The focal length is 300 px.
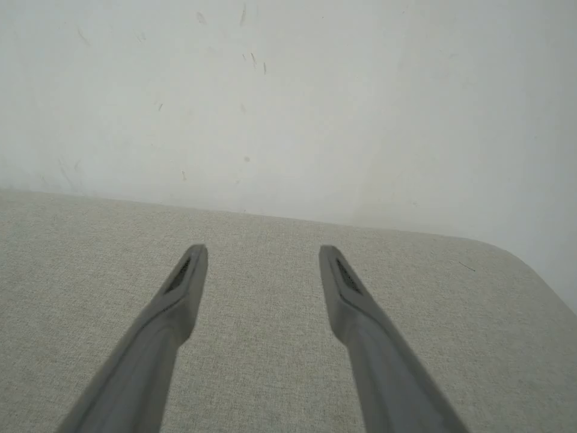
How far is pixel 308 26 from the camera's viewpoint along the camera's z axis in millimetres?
425

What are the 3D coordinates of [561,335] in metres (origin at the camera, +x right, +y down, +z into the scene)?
(0.283, 0.123, 0.318)

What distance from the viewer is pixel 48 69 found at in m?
0.473

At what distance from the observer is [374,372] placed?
64mm

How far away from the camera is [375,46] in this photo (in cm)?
43.6

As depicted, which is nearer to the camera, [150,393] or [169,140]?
[150,393]

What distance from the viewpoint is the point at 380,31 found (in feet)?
1.393

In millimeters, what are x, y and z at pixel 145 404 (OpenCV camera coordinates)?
(-30, 40, 61)

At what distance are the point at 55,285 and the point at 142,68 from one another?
1.201 ft

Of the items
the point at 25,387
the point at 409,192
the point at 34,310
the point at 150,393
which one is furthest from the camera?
the point at 409,192

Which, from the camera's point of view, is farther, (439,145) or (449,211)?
(449,211)

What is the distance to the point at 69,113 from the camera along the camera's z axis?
1.689 feet

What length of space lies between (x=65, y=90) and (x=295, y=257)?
1.661 feet

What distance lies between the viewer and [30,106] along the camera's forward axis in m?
0.512

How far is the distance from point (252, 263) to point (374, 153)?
30.8 cm

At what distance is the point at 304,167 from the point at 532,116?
36.1 cm

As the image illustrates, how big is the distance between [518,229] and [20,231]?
0.809 m

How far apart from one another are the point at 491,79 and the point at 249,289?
18.18 inches

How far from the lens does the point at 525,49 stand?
0.427 meters

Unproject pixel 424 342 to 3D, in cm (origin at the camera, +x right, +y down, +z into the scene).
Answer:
(12.4, 11.5, 28.0)

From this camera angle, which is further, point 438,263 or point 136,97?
point 136,97

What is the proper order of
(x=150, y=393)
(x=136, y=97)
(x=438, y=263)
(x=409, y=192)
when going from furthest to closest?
(x=409, y=192), (x=136, y=97), (x=438, y=263), (x=150, y=393)

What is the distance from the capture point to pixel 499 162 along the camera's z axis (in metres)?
0.519
